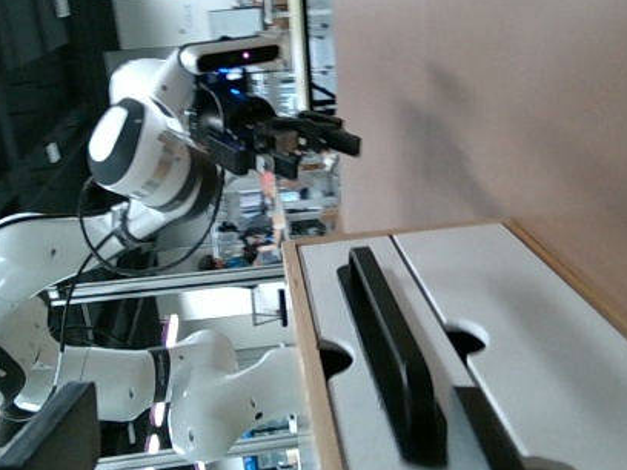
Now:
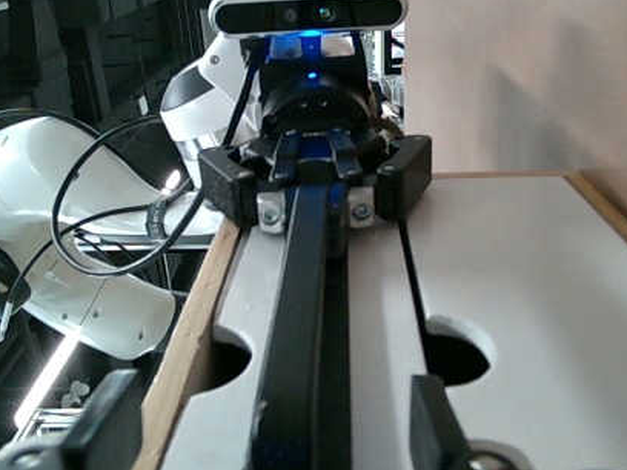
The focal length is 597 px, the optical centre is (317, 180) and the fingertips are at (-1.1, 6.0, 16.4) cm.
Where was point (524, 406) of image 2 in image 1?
[511, 365]
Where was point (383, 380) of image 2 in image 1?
[434, 357]
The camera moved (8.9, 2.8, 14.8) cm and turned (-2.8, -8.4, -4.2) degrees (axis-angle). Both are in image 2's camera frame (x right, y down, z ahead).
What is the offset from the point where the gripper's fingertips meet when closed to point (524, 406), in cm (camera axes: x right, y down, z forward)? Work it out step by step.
In image 1: (511, 365)
Lens distortion: small
Corrected for the turn = (511, 365) rotated by (2.8, 8.4, 4.2) degrees = (595, 361)
Disparity in x = 595 - 524 = 71 px
Pixels from centre = 595 - 317 = 278 px
Depth = (focal length × move right - pixels from centre × move ahead) / disparity = (597 × 8.9 - 278 × 14.8) / 71 = (5313.3 - 4114.4) / 71 = 1198.9 / 71 = 16.9 cm
Right of the camera = (x - centre x) × depth / focal length = (524 - 317) × 16.9 / 597 = 5.9 cm
Down from the camera = (y - centre y) × depth / focal length = (406 - 180) × 16.9 / 597 = 6.4 cm
Offset = (right, down, depth) - fingertips = (5.9, 6.4, 16.9) - (-1.1, 6.0, 16.4) = (7.0, 0.4, 0.5) cm
Between the fingers? no
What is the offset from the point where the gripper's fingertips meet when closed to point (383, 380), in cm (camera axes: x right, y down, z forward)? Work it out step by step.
In image 1: (434, 357)
Lens distortion: small
Corrected for the turn = (434, 357) rotated by (2.8, 8.4, 4.2) degrees = (513, 343)
Disparity in x = 513 - 383 = 130 px
Pixels from centre = 513 - 317 = 196 px
Depth = (focal length × move right - pixels from centre × move ahead) / disparity = (597 × 8.9 - 196 × 14.8) / 130 = (5313.3 - 2900.8) / 130 = 2412.5 / 130 = 18.6 cm
Right of the camera = (x - centre x) × depth / focal length = (383 - 317) × 18.6 / 597 = 2.1 cm
Down from the camera = (y - centre y) × depth / focal length = (380 - 180) × 18.6 / 597 = 6.2 cm
Offset = (right, down, depth) - fingertips = (2.1, 6.2, 18.6) - (-1.1, 6.0, 16.4) = (3.2, 0.2, 2.2) cm
Between the fingers? no
